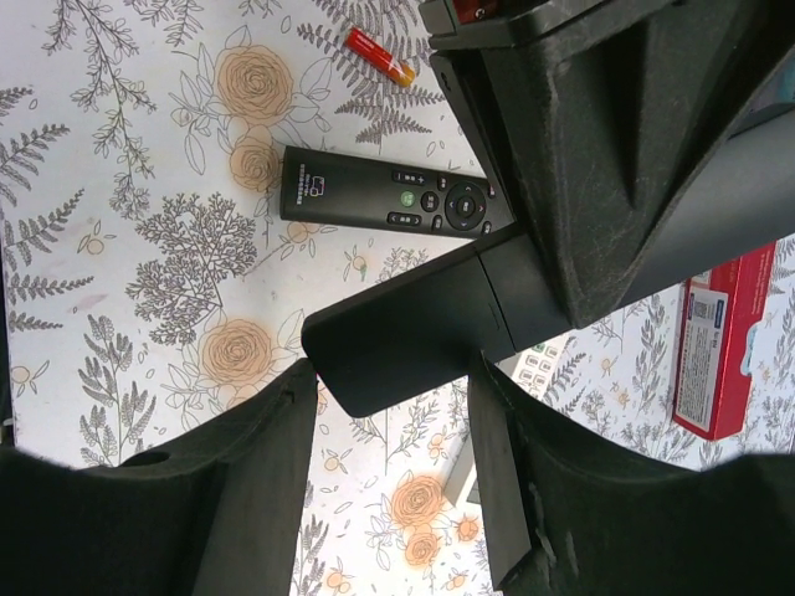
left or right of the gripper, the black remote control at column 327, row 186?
The black remote control at column 327, row 186? left.

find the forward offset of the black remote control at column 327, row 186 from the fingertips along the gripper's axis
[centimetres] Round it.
14 cm forward.

